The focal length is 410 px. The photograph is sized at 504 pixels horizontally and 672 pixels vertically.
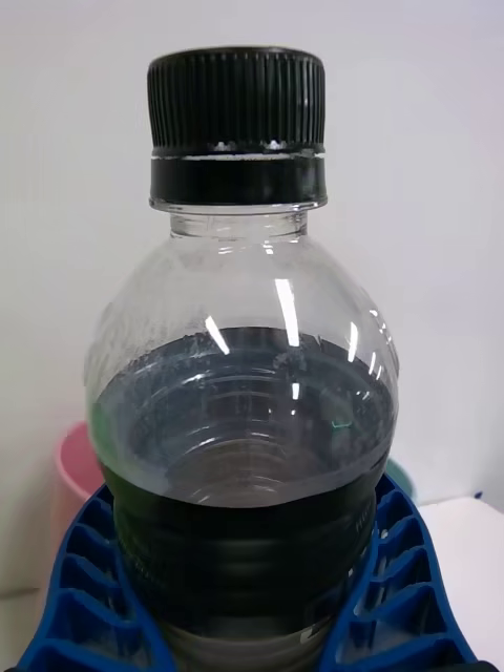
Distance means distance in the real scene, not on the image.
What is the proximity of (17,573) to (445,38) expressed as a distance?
0.71 m

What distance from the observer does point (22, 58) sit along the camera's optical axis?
0.923 feet

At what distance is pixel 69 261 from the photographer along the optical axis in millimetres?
343

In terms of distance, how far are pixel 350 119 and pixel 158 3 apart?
20.8 centimetres

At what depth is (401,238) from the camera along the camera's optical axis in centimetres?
52.3

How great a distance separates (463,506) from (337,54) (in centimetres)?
85.3

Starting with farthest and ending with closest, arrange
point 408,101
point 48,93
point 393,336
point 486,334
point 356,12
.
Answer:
point 486,334 > point 393,336 > point 408,101 > point 356,12 > point 48,93

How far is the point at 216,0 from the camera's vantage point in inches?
12.70

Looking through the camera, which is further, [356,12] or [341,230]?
[341,230]

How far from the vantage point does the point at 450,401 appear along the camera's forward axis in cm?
71.5

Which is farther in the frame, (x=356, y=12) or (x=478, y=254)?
(x=478, y=254)

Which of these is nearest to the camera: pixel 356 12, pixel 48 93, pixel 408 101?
pixel 48 93

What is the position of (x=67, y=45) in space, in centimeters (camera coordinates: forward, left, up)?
(29.0, 13.0, 20.8)

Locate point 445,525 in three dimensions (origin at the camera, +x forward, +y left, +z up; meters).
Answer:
(0.760, -0.362, -0.348)

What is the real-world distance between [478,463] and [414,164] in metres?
0.65

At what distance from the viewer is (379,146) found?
1.486ft

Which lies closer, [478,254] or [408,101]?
[408,101]

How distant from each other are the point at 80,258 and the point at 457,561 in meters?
0.72

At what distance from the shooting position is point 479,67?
468 millimetres

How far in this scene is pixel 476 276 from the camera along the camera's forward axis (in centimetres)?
62.7

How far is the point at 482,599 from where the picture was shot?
593 mm

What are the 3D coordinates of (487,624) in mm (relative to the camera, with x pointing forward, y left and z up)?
(550, -319, -384)

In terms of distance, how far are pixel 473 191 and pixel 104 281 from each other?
0.49 m
